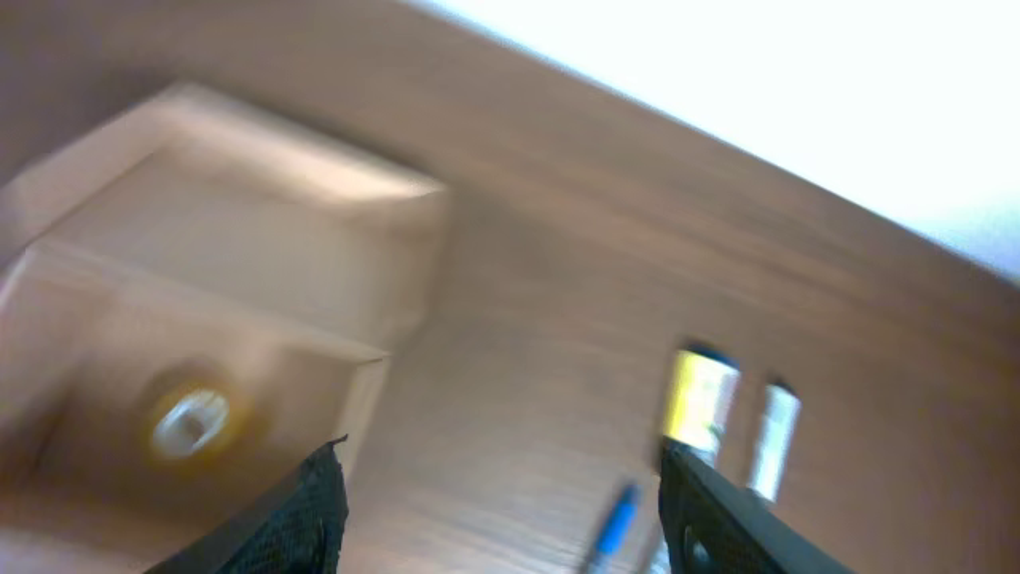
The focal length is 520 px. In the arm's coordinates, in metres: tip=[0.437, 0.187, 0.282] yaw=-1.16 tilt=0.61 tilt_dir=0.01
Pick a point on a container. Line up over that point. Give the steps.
Container: at (207, 287)
Where the gripper would land: (400, 383)
Offset right in the image ≈ -0.130 m
Offset up in the image ≈ 0.064 m
Image right, in the arm's axes = (cos(yaw), sin(yaw)) = (cos(-1.16), sin(-1.16)) = (0.399, -0.917)
Image up, in the arm's axes = (-sin(yaw), cos(yaw)) = (0.917, 0.399)
Move = offset right × image right + offset up × image up = -0.130 × (0.399, -0.917) + 0.064 × (0.917, 0.399) = (0.007, 0.145) m
Target = tip + move = (0.437, 0.187) + (0.007, 0.145) = (0.444, 0.332) m
Length of the move = √(0.007² + 0.145²) = 0.145 m
Lined up before moving (within 0.02 m)? 0.145 ≥ 0.02, so no
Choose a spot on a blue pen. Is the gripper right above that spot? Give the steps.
Blue pen: at (614, 518)
Where the gripper would land: (400, 383)
Offset right in the image ≈ 0.168 m
Offset up in the image ≈ -0.106 m
Image right, in the arm's axes = (cos(yaw), sin(yaw)) = (cos(-1.16), sin(-1.16)) = (0.399, -0.917)
Image up, in the arm's axes = (-sin(yaw), cos(yaw)) = (0.917, 0.399)
Move = offset right × image right + offset up × image up = 0.168 × (0.399, -0.917) + (-0.106) × (0.917, 0.399) = (-0.030, -0.196) m
Target = tip + move = (0.437, 0.187) + (-0.030, -0.196) = (0.407, -0.009) m
Length of the move = √((-0.030)² + (-0.196)²) = 0.198 m
Lined up (within 0.02 m)? 0.198 ≥ 0.02, so no
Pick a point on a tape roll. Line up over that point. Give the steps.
Tape roll: at (192, 423)
Where the gripper would land: (400, 383)
Offset right in the image ≈ -0.134 m
Offset up in the image ≈ -0.025 m
Image right, in the arm's axes = (cos(yaw), sin(yaw)) = (cos(-1.16), sin(-1.16)) = (0.399, -0.917)
Image up, in the arm's axes = (-sin(yaw), cos(yaw)) = (0.917, 0.399)
Move = offset right × image right + offset up × image up = -0.134 × (0.399, -0.917) + (-0.025) × (0.917, 0.399) = (-0.076, 0.113) m
Target = tip + move = (0.437, 0.187) + (-0.076, 0.113) = (0.361, 0.300) m
Length of the move = √((-0.076)² + 0.113²) = 0.136 m
Lined up before moving (within 0.02 m)? 0.136 ≥ 0.02, so no
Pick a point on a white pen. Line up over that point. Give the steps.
White pen: at (773, 439)
Where the gripper would land: (400, 383)
Offset right in the image ≈ 0.320 m
Offset up in the image ≈ -0.051 m
Image right, in the arm's axes = (cos(yaw), sin(yaw)) = (cos(-1.16), sin(-1.16)) = (0.399, -0.917)
Image up, in the arm's axes = (-sin(yaw), cos(yaw)) = (0.917, 0.399)
Move = offset right × image right + offset up × image up = 0.320 × (0.399, -0.917) + (-0.051) × (0.917, 0.399) = (0.081, -0.314) m
Target = tip + move = (0.437, 0.187) + (0.081, -0.314) = (0.518, -0.127) m
Length of the move = √(0.081² + (-0.314)²) = 0.324 m
Lined up before moving (within 0.02 m)? 0.324 ≥ 0.02, so no
